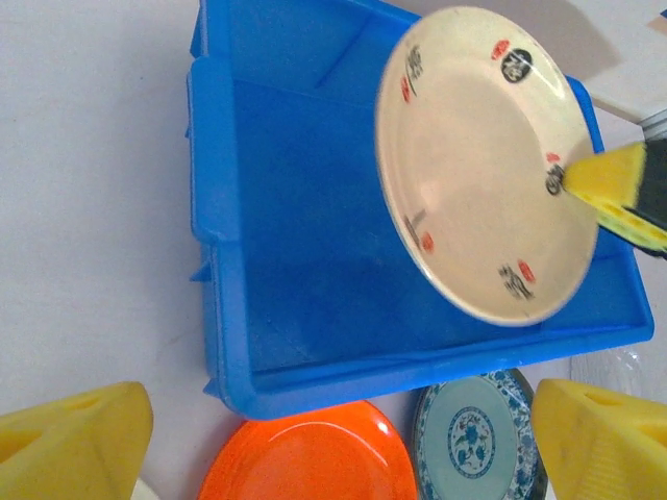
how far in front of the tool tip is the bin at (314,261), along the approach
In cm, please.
19 cm along the approach axis.

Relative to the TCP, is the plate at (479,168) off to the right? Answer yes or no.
Yes

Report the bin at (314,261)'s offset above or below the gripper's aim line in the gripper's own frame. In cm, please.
You'd move 7 cm down.

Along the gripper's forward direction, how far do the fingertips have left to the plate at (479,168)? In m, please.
About 0.14 m along the axis.

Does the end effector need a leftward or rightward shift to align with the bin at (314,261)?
Pretty sure it's left.

